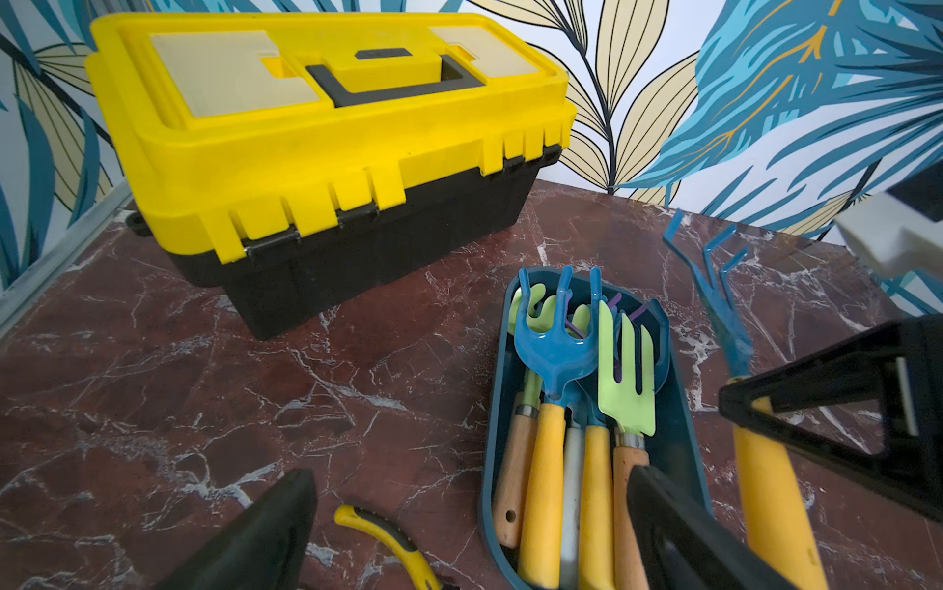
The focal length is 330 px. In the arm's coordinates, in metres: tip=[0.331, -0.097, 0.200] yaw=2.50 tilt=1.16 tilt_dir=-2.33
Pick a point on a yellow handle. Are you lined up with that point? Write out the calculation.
Yellow handle: pixel (538, 562)
Spot straight below the gripper: (405, 537)
Offset right in the image ≈ 0.077 m
Offset up in the image ≈ -0.013 m
Image right, in the arm's axes = (cos(yaw), sin(yaw)) = (cos(2.50), sin(2.50)) = (-0.801, 0.598)
Image up, in the arm's axes = (-sin(yaw), cos(yaw)) = (-0.598, -0.801)
Move = offset right × image right + offset up × image up = 0.077 × (-0.801, 0.598) + (-0.013) × (-0.598, -0.801) = (-0.054, 0.056) m
Goal = tip + move = (0.331, -0.097) + (-0.054, 0.056) = (0.277, -0.041) m
Length of the move = √((-0.054)² + 0.056²) = 0.078 m
Lined up (within 0.02 m)? 0.078 ≥ 0.02, so no
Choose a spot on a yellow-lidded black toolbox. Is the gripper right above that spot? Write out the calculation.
Yellow-lidded black toolbox: pixel (329, 146)
Spot straight below the gripper: (405, 537)
Offset right in the image ≈ -0.083 m
Offset up in the image ≈ 0.173 m
Image right, in the arm's axes = (cos(yaw), sin(yaw)) = (cos(2.50), sin(2.50)) = (-0.801, 0.598)
Image up, in the arm's axes = (-sin(yaw), cos(yaw)) = (-0.598, -0.801)
Move = offset right × image right + offset up × image up = -0.083 × (-0.801, 0.598) + 0.173 × (-0.598, -0.801) = (-0.037, -0.188) m
Goal = tip + move = (0.331, -0.097) + (-0.037, -0.188) = (0.294, -0.285) m
Length of the move = √((-0.037)² + (-0.188)²) = 0.192 m
Lined up (within 0.02 m)? 0.192 ≥ 0.02, so no
